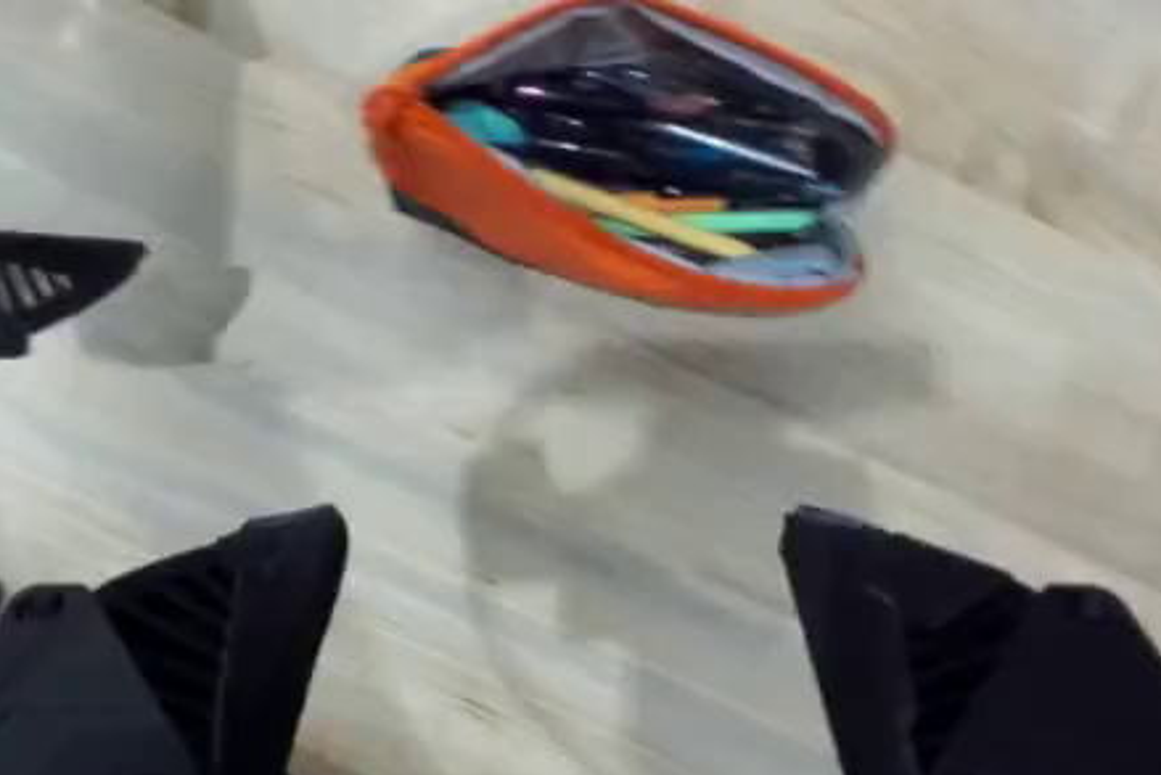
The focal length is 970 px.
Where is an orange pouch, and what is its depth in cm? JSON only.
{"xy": [466, 186], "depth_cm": 39.5}
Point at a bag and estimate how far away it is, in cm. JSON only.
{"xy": [617, 141], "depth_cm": 42.6}
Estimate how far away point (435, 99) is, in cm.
39.9
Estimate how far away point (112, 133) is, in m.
0.468
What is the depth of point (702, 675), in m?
0.492
